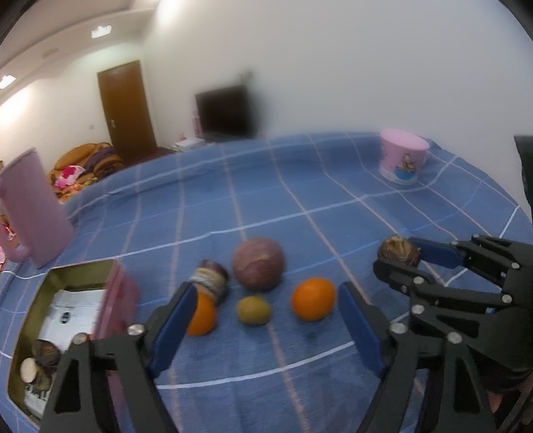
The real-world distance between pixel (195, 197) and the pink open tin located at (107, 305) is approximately 9.8 inches.
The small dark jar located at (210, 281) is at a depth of 6.9 inches.
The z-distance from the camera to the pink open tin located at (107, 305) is 5.5 inches.
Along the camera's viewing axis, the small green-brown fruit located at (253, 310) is 6.3 inches out.
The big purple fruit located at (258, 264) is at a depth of 6.8 inches.
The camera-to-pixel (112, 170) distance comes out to 99.7 inches.
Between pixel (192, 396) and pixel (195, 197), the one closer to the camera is pixel (192, 396).
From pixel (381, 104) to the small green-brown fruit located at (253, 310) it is 44.3 inches.
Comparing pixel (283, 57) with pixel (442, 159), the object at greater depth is pixel (283, 57).
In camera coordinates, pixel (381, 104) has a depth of 34.4 inches.
